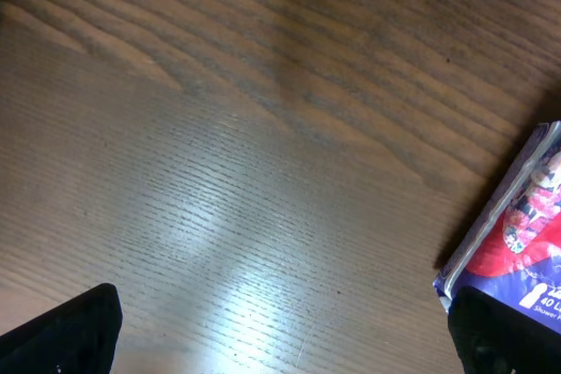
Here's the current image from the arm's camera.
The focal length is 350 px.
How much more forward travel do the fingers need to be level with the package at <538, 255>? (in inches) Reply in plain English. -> Only counting the approach direction, the package at <538, 255> is forward of the fingertip plane by 2.8 inches.
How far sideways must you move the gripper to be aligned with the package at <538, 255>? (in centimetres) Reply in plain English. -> The lateral move that lines the hand up with the package at <538, 255> is 13.2 centimetres to the right.
